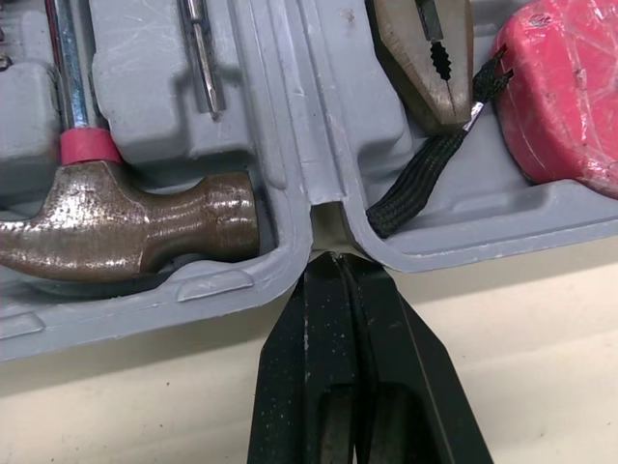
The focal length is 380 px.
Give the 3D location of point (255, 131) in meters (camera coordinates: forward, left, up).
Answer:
(0.087, 0.012, 0.024)

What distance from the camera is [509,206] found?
3.87 inches

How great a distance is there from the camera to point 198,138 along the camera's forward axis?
89mm

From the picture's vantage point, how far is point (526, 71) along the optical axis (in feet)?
0.31

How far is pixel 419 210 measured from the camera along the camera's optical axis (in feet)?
0.31

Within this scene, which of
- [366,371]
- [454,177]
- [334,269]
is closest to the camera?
[366,371]

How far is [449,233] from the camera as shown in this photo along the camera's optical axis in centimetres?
8.8

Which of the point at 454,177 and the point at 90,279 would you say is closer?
the point at 90,279

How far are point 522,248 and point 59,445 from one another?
0.12m

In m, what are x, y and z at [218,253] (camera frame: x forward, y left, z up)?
(0.085, 0.020, -0.004)

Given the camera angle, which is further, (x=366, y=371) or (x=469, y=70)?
(x=469, y=70)

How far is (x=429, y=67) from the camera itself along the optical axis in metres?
0.09

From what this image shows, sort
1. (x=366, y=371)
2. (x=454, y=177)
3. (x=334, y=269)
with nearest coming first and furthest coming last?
(x=366, y=371) → (x=334, y=269) → (x=454, y=177)

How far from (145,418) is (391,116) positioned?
0.317 feet

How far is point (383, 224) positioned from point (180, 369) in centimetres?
6.3

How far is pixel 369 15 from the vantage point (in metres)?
0.10

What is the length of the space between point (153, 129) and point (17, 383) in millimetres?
71

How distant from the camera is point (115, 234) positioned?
8.1 cm

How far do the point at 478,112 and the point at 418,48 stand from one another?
2.3 cm

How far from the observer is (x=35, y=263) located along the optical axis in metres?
0.08

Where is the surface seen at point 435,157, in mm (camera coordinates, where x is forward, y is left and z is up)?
(95, -33, 20)

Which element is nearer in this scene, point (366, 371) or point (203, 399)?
point (366, 371)

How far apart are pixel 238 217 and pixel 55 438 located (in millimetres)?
72
